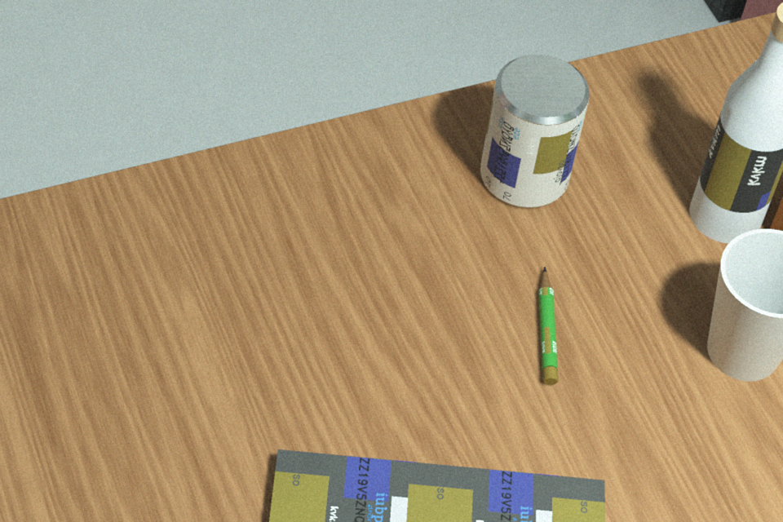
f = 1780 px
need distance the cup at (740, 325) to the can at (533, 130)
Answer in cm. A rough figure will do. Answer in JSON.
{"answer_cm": 22}
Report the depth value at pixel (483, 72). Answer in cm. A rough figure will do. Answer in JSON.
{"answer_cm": 276}
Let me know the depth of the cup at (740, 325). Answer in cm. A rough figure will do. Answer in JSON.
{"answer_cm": 131}
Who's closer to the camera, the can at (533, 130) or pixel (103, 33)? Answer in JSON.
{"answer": "can at (533, 130)"}
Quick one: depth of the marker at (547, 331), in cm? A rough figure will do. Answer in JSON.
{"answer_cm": 137}
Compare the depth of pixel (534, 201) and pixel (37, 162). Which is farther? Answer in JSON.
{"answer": "pixel (37, 162)"}
